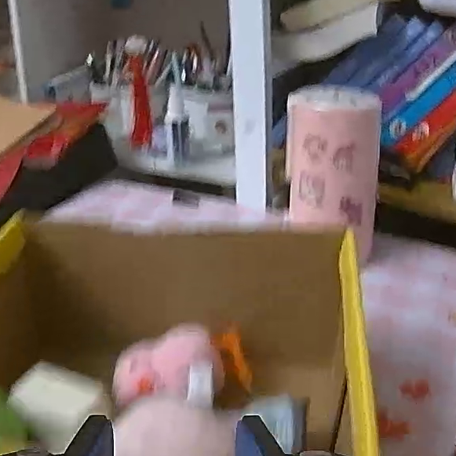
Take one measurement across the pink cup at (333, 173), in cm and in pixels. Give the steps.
Real span ~ 8.5 cm
Edge pixels: (287, 172), (377, 175)
Span in the image = sqrt((377 - 287)**2 + (175 - 172)**2) = 90 px
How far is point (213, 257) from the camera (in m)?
0.408
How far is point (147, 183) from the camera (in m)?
0.868
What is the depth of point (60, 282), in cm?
44.4
